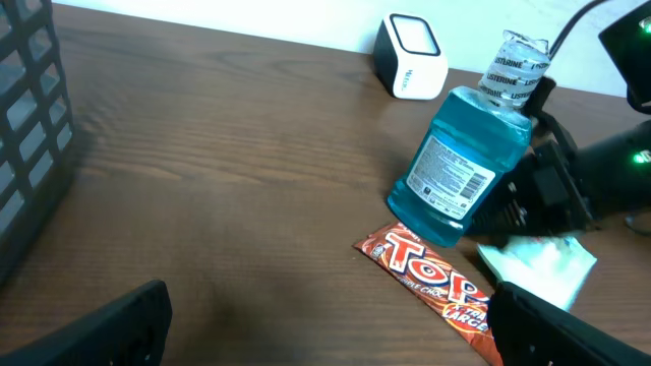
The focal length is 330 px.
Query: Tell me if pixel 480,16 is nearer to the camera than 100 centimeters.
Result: Yes
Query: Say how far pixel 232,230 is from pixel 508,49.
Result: Approximately 23.7 centimeters
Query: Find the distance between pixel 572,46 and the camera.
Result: Approximately 65.2 centimeters
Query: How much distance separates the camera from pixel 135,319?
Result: Approximately 8.1 centimeters
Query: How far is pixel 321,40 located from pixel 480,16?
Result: Approximately 28.8 centimeters
